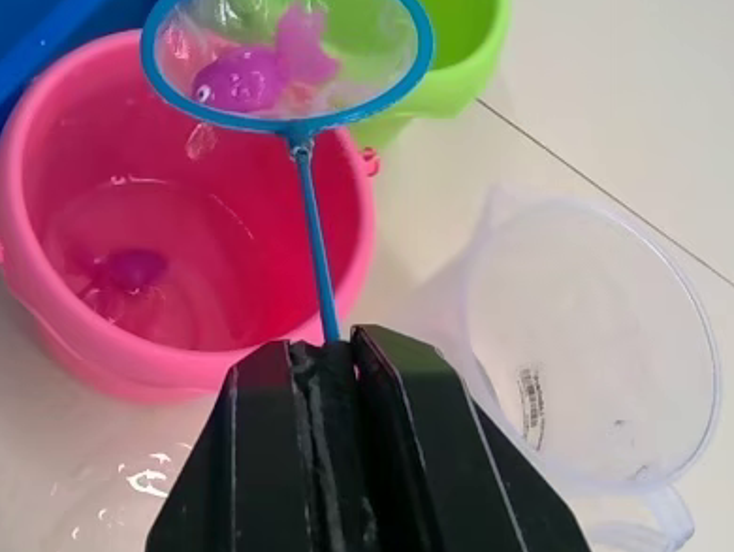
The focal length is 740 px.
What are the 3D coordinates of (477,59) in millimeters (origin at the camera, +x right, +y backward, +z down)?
(36, -264, -73)

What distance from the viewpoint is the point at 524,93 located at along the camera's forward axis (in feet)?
1.373

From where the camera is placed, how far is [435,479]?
0.062m

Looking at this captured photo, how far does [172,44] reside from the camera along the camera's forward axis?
19.2 cm

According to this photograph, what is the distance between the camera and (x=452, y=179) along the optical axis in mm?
365

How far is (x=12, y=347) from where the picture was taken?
0.819 feet

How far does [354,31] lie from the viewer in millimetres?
197

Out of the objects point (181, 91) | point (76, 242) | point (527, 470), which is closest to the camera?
point (527, 470)

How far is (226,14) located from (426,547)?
0.167 meters

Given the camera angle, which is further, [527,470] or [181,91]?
[181,91]

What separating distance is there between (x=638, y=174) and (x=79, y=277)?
1.031ft

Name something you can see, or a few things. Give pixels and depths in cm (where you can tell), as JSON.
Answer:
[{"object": "clear cup", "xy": [595, 351]}, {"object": "blue hoop", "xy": [287, 40]}, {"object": "pink fish", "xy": [125, 270], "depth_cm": 26.2}]

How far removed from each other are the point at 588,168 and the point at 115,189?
0.852ft

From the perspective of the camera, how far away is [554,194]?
1.315 ft

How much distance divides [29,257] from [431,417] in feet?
0.513

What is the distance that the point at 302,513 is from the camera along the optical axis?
0.193 ft

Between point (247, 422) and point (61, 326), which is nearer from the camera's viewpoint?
point (247, 422)

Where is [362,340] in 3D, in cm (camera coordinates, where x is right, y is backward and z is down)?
(-0.1, -8.6, 0.7)
